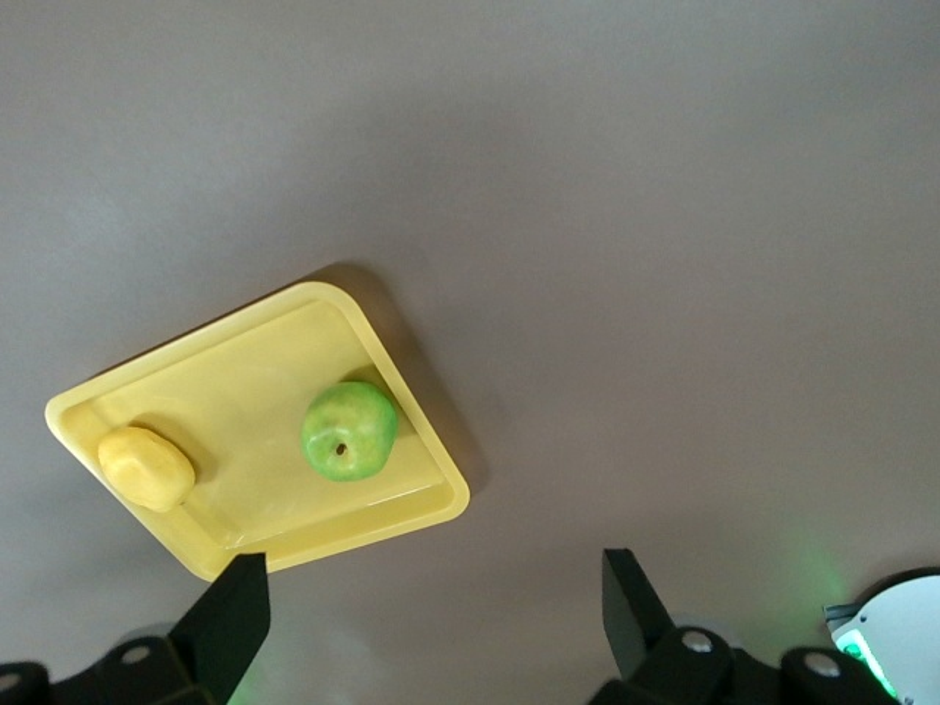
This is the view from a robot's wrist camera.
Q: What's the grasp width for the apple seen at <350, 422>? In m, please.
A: 0.075 m
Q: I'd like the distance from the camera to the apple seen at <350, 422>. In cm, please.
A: 44.7 cm
